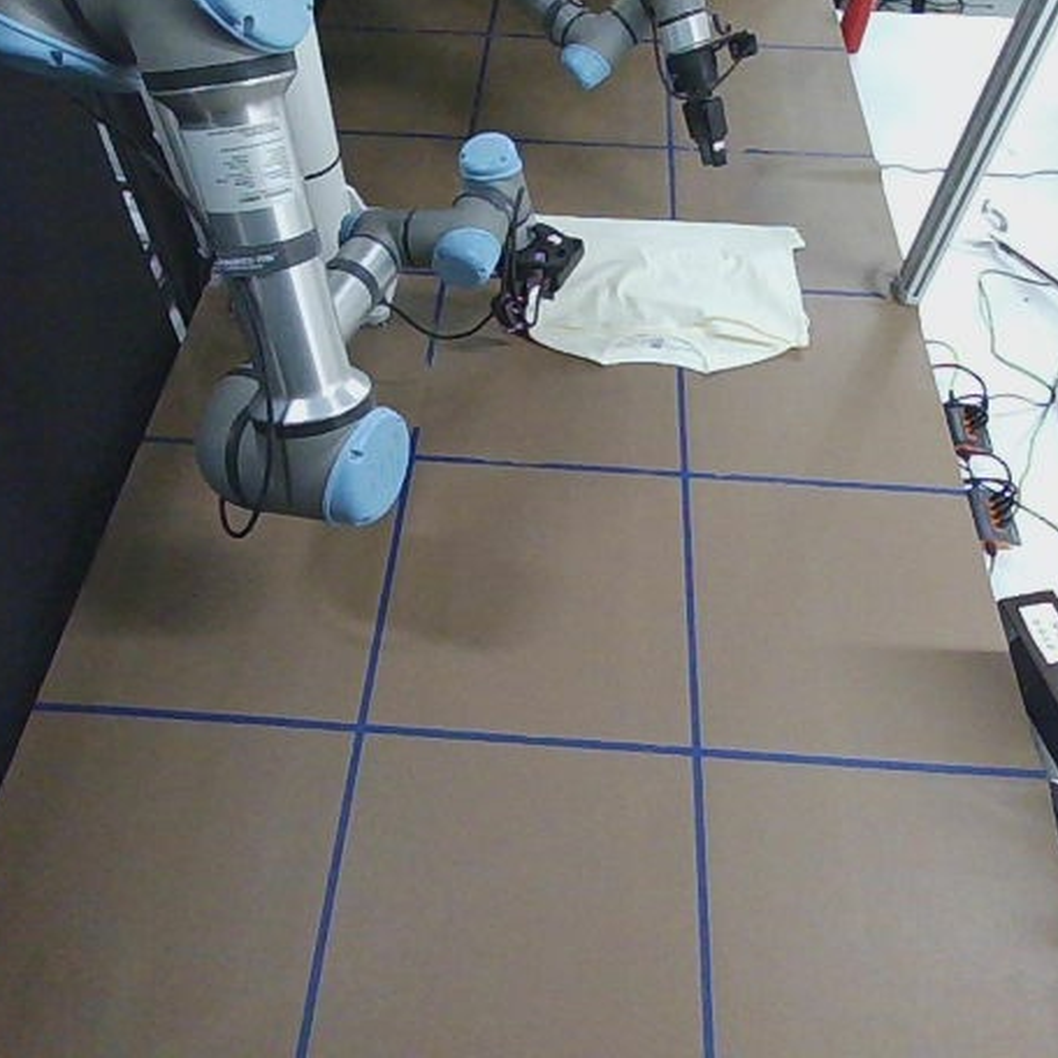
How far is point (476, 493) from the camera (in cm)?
121.6
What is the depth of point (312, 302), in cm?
74.0
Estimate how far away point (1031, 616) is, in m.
1.15
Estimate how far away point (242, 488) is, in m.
0.83
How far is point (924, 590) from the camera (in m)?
1.13
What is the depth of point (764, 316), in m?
1.41
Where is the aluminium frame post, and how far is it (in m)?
(1028, 45), 1.073 m
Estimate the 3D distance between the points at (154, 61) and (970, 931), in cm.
110.1
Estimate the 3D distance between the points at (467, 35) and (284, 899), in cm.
179.1
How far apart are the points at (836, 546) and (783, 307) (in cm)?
44.5
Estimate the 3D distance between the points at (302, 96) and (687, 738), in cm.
98.6
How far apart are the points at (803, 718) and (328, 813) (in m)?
0.57
